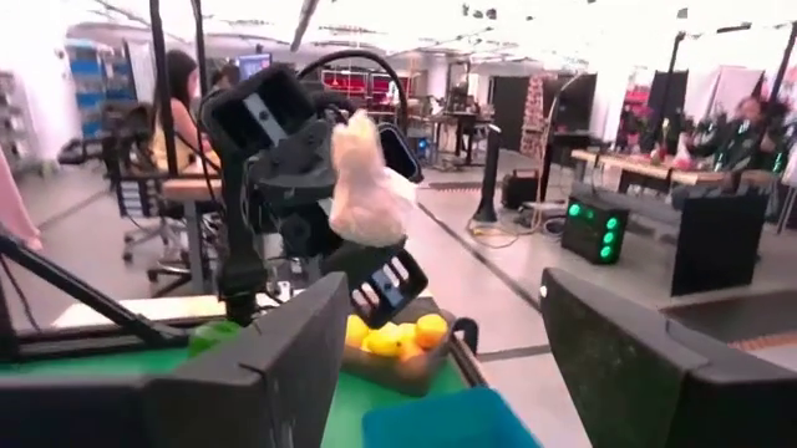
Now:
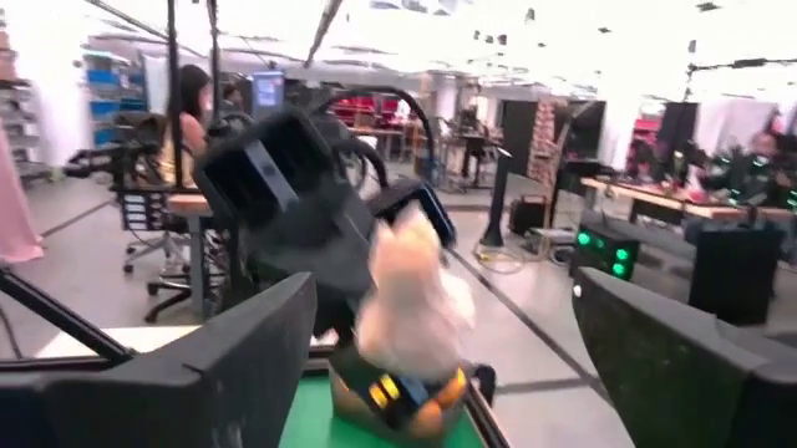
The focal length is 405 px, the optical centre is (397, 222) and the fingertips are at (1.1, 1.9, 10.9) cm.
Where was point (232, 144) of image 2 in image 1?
[232, 95]
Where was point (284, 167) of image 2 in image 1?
[277, 115]
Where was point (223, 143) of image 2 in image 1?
[224, 95]
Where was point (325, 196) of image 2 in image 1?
[310, 132]
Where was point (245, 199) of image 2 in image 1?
[245, 141]
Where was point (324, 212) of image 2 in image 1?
[310, 145]
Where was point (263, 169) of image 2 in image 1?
[258, 115]
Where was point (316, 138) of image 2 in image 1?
[303, 92]
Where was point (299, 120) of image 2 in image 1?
[287, 75]
